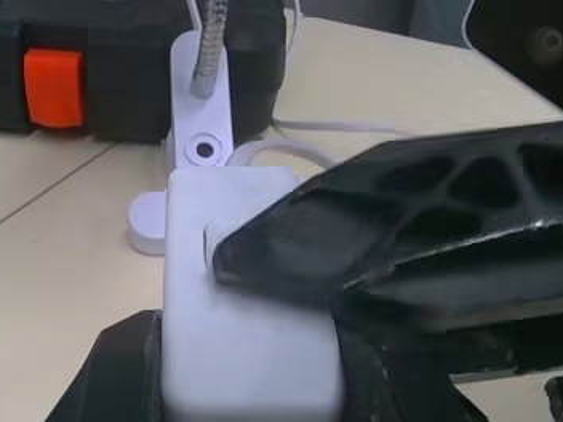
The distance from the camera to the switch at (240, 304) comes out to nine centimetres.
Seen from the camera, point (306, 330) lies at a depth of eight centimetres.
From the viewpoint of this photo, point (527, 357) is twelve centimetres away.
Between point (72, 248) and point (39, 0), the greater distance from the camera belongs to point (39, 0).
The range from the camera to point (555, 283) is eight centimetres.
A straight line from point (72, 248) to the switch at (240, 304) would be twenty-one centimetres long.
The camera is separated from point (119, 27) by thirty-three centimetres.
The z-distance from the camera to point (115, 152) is thirty-five centimetres.
